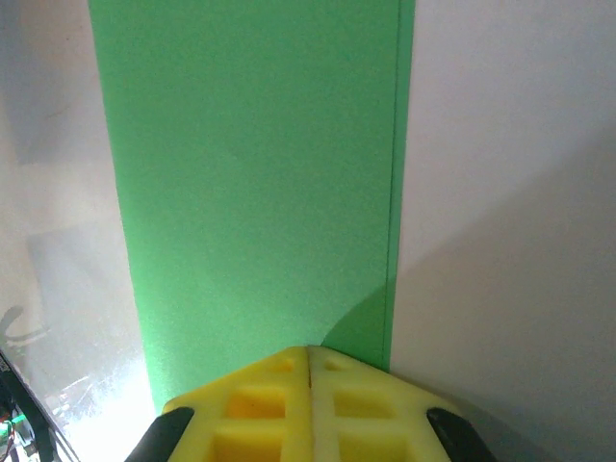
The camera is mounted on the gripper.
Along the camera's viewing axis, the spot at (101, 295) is 167 mm out.
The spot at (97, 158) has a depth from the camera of 136 mm.
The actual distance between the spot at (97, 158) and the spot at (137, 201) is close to 27 mm.
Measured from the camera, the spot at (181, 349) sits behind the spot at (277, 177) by 49 mm.
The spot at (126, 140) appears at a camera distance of 120 mm.
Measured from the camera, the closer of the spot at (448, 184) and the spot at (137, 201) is the spot at (448, 184).
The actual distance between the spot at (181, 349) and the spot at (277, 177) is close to 82 mm.
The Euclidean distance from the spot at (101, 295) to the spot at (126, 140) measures 82 mm.
